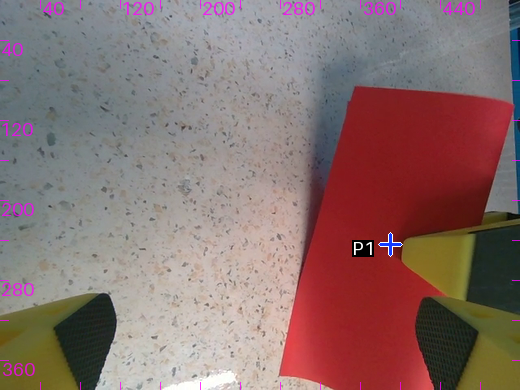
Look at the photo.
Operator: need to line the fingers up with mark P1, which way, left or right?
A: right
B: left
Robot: A
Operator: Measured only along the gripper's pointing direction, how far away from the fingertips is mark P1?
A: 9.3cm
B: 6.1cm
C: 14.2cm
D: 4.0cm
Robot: A
